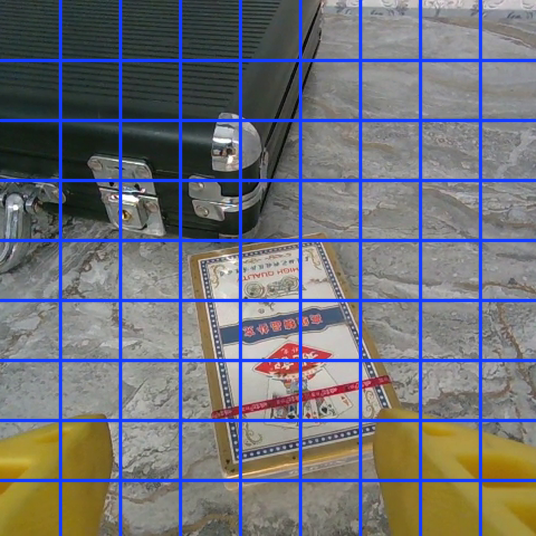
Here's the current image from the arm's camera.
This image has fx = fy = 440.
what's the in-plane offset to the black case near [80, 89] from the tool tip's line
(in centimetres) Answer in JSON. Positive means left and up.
{"left_cm": 6.5, "up_cm": 6.2}
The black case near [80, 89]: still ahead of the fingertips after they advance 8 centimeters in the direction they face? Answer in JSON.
{"answer": true}
